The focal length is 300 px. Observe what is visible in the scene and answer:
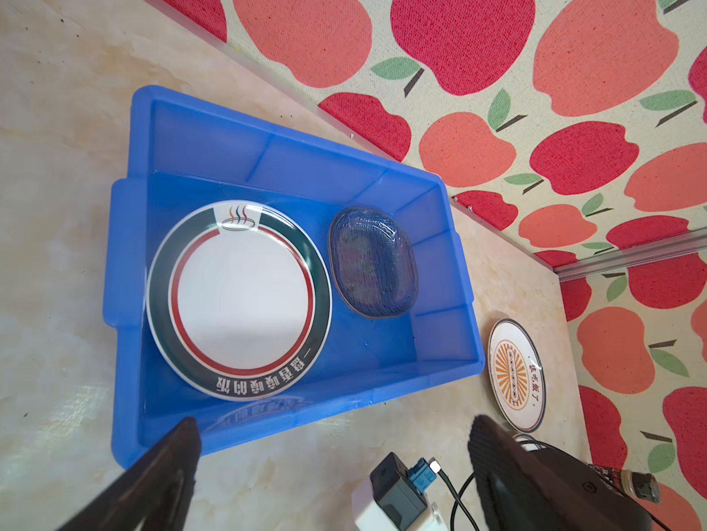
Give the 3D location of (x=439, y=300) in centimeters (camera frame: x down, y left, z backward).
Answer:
(4.4, -11.4, -41.0)

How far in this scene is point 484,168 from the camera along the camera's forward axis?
0.585 meters

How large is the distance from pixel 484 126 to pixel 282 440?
1.712ft

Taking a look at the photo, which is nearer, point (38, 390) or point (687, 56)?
point (38, 390)

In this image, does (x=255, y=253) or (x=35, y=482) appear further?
(x=255, y=253)

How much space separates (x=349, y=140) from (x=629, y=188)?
56.0 cm

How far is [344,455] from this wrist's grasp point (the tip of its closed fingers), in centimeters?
28.2

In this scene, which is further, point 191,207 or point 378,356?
point 378,356

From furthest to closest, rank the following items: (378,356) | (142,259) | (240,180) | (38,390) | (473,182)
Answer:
1. (473,182)
2. (378,356)
3. (240,180)
4. (38,390)
5. (142,259)

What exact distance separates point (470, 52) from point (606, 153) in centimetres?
32.1

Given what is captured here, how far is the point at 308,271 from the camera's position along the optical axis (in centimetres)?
33.7

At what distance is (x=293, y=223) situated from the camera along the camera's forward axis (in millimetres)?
330

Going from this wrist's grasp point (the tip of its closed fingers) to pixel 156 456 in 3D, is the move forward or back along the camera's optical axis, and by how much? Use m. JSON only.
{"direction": "back", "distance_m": 0.023}

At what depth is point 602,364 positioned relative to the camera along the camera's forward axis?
75.9 cm

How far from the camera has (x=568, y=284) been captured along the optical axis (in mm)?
869

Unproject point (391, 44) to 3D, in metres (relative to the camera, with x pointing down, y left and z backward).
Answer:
(-0.280, -0.050, -0.401)

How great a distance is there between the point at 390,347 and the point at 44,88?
1.462 ft

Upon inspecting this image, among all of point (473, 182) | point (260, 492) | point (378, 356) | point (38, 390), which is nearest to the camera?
point (38, 390)

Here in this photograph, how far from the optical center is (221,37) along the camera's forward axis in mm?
400

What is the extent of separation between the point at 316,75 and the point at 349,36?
0.238 ft

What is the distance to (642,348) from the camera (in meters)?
0.714

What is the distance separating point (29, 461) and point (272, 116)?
0.393 meters

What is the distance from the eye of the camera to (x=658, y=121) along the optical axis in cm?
48.2

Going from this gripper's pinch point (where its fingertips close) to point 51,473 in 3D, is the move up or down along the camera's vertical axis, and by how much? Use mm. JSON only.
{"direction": "down", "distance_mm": 88}

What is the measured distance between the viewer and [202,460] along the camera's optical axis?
9.95 inches

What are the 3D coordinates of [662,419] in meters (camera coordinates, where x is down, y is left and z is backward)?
(0.297, -0.635, -0.658)

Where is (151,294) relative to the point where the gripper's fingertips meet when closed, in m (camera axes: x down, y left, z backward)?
(-0.027, 0.157, -0.135)
